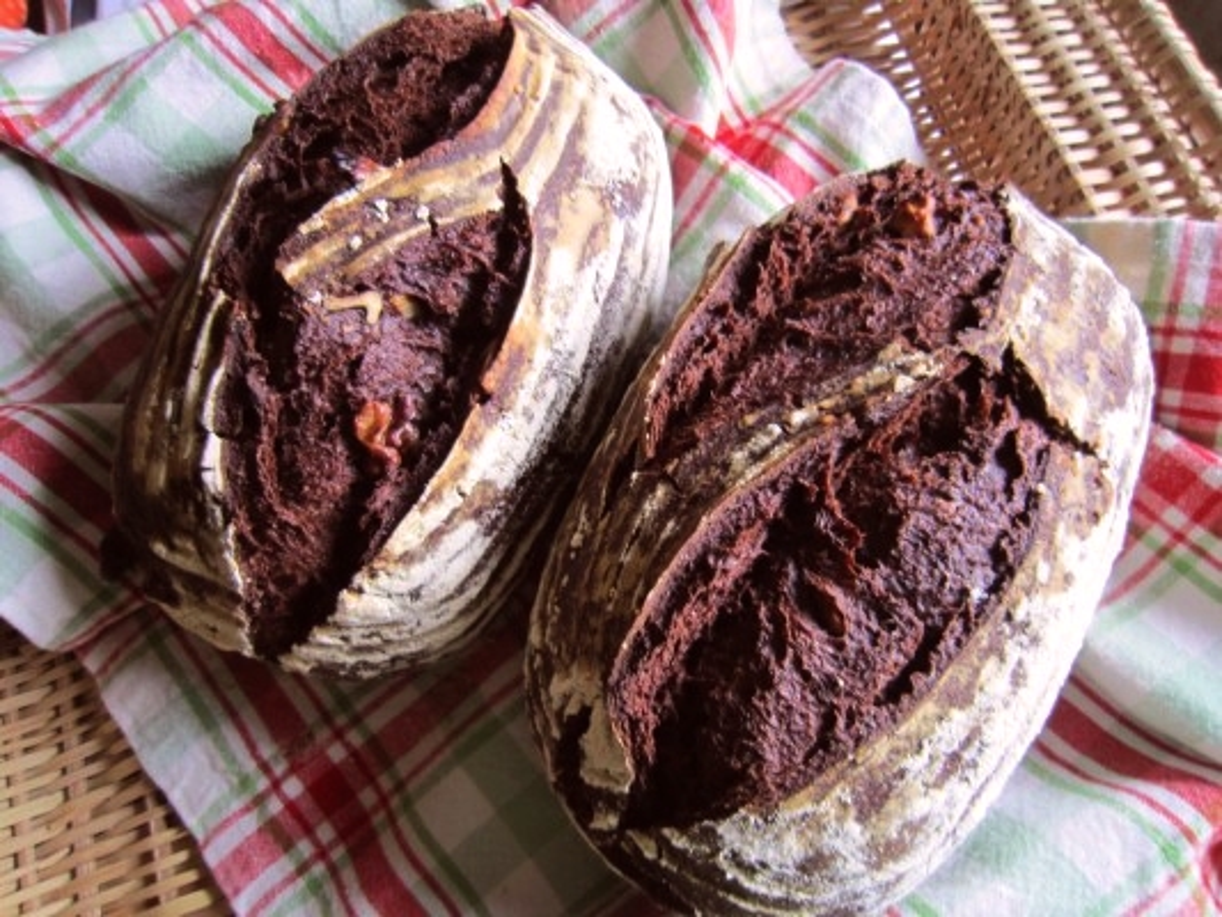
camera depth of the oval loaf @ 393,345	54.9 cm
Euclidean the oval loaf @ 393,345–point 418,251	2.9 cm
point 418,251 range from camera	55.2 cm
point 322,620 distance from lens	54.8 cm
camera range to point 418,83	58.0 cm
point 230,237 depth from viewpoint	56.1 cm
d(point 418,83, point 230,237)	7.7 cm
